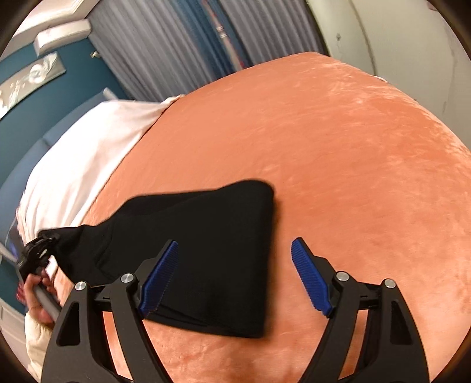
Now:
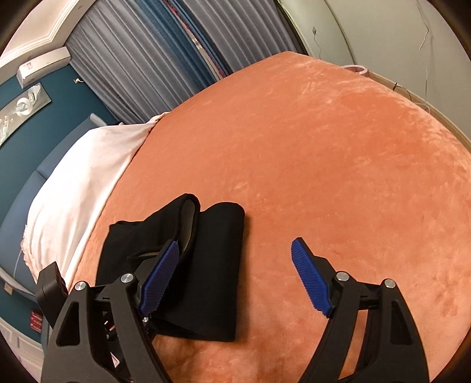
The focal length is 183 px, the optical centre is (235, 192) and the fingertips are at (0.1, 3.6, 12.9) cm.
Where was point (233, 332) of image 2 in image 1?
[261, 326]
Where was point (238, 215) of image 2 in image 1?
[269, 197]
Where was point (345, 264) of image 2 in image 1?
[383, 255]
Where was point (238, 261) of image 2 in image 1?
[268, 246]
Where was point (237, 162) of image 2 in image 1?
[265, 144]
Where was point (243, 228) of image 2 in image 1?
[272, 211]
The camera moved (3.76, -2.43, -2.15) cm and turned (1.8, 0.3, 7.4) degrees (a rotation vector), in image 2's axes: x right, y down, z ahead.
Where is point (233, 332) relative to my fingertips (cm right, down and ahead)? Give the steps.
Same point in image 1: (261, 326)
Lens distortion: too large to triangulate
Estimated depth: about 13.3 cm
Right of the camera: about -0.2 cm
Down from the camera: about 13.0 cm
Offset = (right, down, depth) - fingertips = (-0.2, 13.0, 13.3) - (0.1, 3.6, 12.9) = (-0.3, 9.4, 0.4) cm
Is that point where the fingertips would close? no
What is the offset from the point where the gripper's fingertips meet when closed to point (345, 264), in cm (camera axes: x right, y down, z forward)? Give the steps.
Same point in image 1: (383, 255)
Lens distortion: too large to triangulate
Estimated depth: about 13.6 cm
Right of the camera: about 10.2 cm
Down from the camera: about 6.7 cm
Offset = (right, down, depth) - fingertips = (10.2, 6.7, 13.6) - (0.1, 3.6, 12.9) = (10.1, 3.1, 0.7) cm
Is that point where the fingertips would close? no
